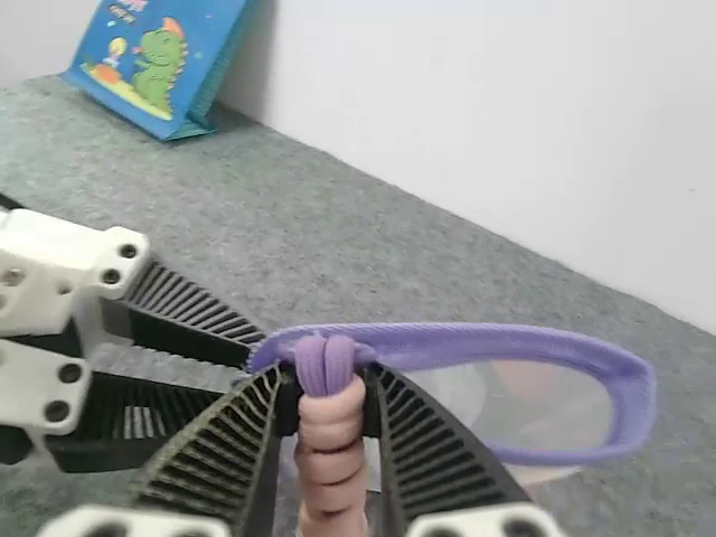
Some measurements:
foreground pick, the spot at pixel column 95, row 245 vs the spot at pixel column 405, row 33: The spot at pixel column 95, row 245
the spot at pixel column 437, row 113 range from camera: 56.4 cm
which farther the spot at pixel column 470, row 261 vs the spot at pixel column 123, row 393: The spot at pixel column 470, row 261
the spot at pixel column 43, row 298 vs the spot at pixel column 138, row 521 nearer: The spot at pixel column 138, row 521
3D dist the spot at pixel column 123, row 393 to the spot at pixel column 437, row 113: 47.5 cm
